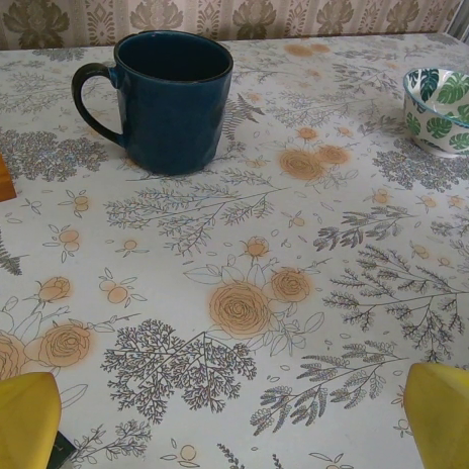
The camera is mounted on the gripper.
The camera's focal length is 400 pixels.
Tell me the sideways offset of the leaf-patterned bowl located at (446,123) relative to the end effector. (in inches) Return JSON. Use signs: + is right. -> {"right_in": 7.9}
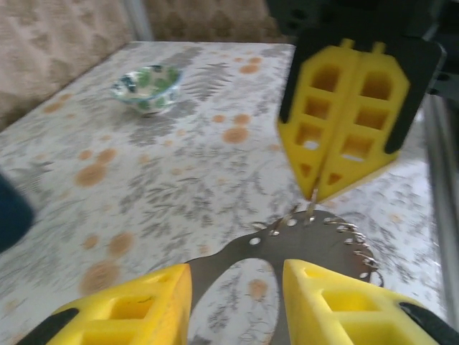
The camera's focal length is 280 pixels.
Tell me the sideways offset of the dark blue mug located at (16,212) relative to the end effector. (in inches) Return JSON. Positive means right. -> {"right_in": -10.1}
